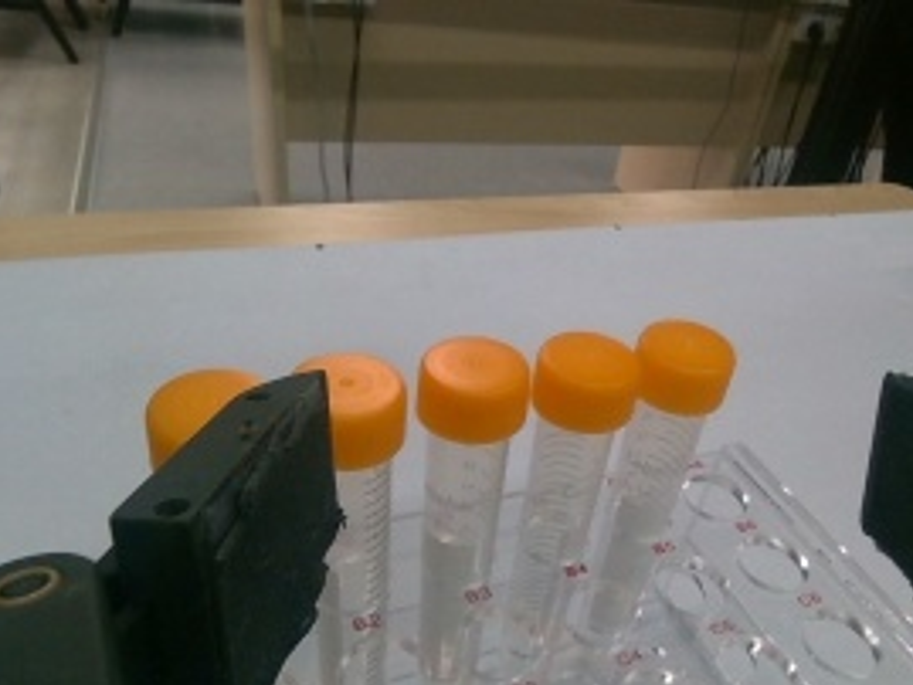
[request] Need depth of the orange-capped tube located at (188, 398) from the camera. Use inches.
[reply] About 4 inches
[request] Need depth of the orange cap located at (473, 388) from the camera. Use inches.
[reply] About 5 inches
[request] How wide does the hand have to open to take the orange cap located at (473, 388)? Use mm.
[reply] About 20 millimeters
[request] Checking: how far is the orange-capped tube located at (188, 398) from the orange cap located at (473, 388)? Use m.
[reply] About 0.05 meters
